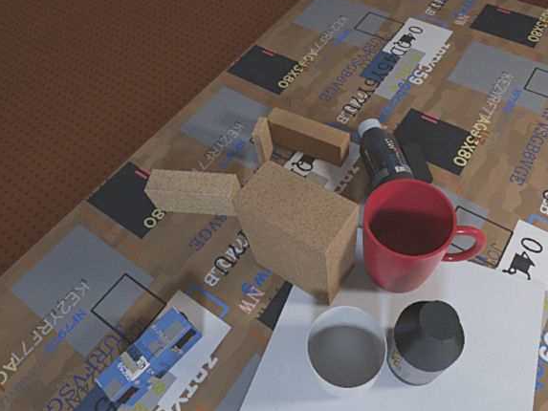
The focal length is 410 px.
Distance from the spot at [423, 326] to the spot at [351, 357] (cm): 13.4
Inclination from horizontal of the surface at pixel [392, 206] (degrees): 87
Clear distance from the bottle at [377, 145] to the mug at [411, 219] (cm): 3.4
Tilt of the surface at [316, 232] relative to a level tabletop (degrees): 0
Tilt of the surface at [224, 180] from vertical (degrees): 90
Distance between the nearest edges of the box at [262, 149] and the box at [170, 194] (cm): 5.3
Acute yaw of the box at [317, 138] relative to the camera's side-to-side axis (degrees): 31
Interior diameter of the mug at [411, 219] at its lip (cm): 8.0
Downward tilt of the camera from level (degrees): 58
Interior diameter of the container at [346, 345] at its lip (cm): 6.9
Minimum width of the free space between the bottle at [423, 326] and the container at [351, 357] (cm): 0.5
